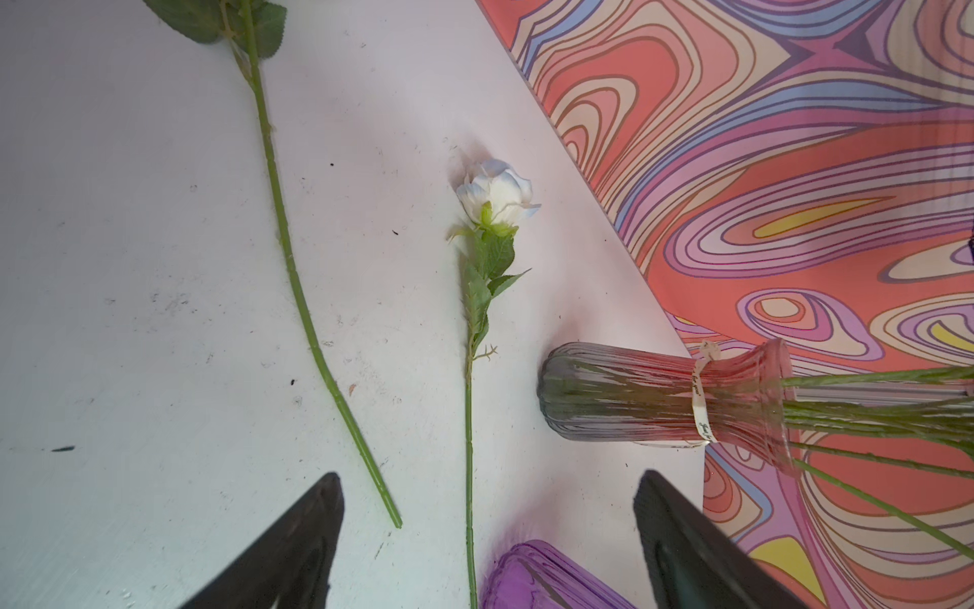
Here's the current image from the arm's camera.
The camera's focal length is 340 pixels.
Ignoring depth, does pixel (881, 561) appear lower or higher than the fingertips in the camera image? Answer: In the camera image, pixel (881, 561) appears lower than the fingertips.
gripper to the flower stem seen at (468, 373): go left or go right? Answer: Going by the photo, left.
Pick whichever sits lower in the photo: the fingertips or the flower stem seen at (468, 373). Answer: In the photo, the fingertips appear lower than the flower stem seen at (468, 373).
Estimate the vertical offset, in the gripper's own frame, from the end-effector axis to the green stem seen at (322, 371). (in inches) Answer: Move 2 inches down.
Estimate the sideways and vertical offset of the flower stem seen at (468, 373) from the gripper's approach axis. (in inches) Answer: Move 1 inch left and 4 inches down.
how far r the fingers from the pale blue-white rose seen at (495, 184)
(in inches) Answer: Something like 10 inches.
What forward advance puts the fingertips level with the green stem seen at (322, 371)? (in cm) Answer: Something like 13 centimeters.
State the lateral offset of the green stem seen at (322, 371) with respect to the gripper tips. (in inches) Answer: 4 inches left, approximately.
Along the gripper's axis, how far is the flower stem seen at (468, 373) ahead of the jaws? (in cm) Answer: Still 19 centimeters.
